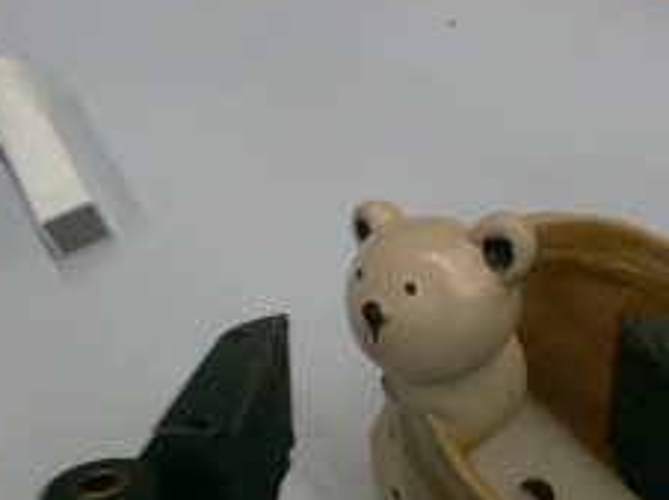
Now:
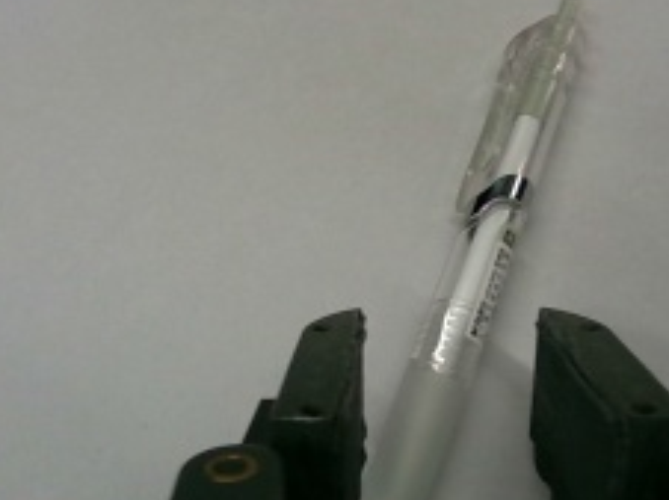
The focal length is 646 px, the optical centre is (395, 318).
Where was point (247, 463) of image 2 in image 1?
on the gripper
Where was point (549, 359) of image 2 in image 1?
on the gripper
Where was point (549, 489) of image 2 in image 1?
on the gripper
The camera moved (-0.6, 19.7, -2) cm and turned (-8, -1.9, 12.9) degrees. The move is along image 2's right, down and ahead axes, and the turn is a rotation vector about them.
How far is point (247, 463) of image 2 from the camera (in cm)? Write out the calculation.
In image 1: it moves with the camera, so can't triangulate
Depth ~ 6.8 cm
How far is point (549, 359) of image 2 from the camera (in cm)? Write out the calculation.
In image 1: it moves with the camera, so can't triangulate
Depth ~ 8.7 cm
